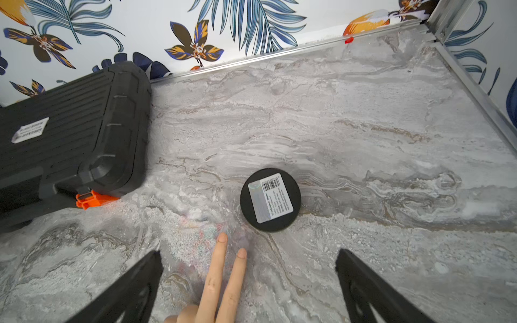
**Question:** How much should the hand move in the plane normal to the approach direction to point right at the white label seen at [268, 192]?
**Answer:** 2 centimetres to the right; 6 centimetres down.

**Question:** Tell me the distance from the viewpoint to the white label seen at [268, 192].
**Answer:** 25 centimetres.

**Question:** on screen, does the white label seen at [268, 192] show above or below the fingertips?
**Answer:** Above.

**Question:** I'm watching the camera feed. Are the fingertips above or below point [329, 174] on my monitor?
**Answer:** Below.

